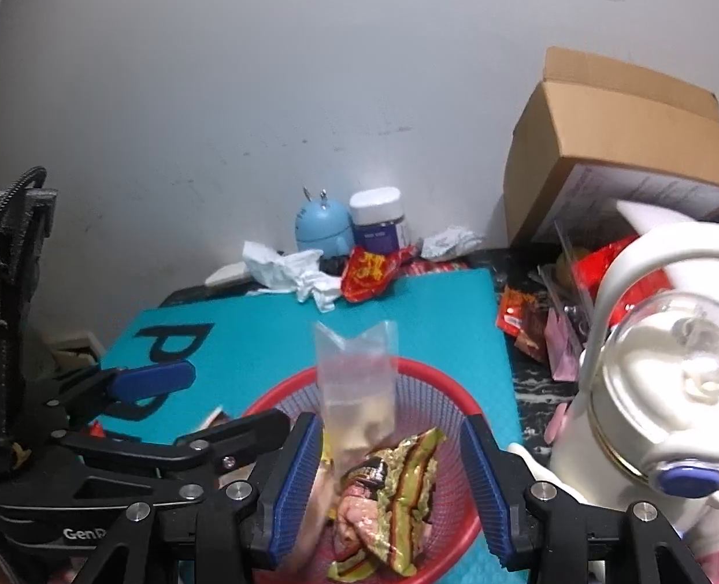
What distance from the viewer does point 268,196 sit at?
529mm

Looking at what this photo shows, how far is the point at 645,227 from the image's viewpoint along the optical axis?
0.660 ft

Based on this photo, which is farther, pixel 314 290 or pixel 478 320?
pixel 314 290

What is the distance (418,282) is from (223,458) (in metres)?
0.35

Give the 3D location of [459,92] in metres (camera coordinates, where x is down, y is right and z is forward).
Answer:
(-0.266, 0.123, 0.402)

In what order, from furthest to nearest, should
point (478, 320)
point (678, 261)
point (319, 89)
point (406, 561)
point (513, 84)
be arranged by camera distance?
point (319, 89)
point (513, 84)
point (478, 320)
point (406, 561)
point (678, 261)

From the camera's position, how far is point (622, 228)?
266 mm

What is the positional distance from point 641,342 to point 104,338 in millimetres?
1099

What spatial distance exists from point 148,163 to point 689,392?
708mm

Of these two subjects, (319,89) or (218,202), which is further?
(218,202)

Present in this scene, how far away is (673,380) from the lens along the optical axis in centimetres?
8.2

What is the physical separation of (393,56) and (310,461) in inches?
18.44

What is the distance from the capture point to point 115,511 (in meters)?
0.07

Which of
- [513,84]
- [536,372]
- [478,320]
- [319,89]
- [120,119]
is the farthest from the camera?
[120,119]

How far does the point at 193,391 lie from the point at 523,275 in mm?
418

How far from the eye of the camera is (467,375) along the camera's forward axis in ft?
0.95

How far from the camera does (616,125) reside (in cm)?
22.1

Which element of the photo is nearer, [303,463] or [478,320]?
[303,463]

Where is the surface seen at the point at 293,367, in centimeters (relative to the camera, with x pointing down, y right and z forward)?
(7.7, -6.8, 35.8)

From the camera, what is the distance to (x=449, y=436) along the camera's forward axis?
0.664 feet

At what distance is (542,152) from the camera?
267mm

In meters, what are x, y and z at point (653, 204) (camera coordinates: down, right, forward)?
(-0.097, 0.284, 0.254)

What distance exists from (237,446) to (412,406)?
0.487ft
